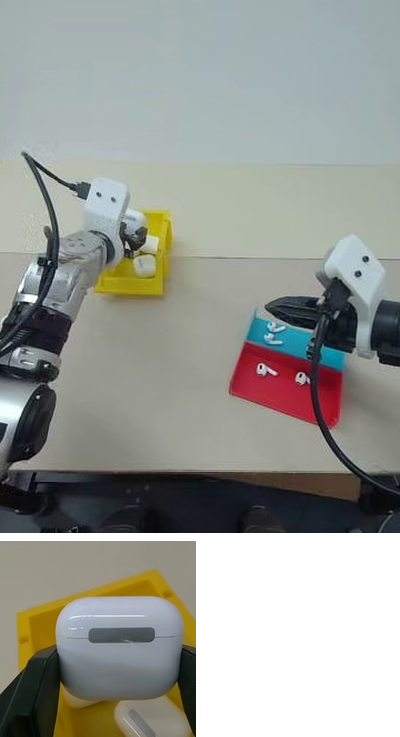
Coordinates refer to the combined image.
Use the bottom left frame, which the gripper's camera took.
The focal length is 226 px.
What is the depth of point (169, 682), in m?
0.09
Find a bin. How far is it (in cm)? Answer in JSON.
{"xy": [36, 623], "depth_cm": 18.4}
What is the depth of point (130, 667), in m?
0.08
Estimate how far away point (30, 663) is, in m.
0.08
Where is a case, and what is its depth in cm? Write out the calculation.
Location: (118, 645)
Endpoints: (57, 652), (182, 644)
Apparent size = √((182 − 57)² + (652 − 644)²) = 125 px
True size ≈ 4.7 cm
Depth = focal length × true size / apparent size = 226 × 4.7 / 125 = 8.5 cm
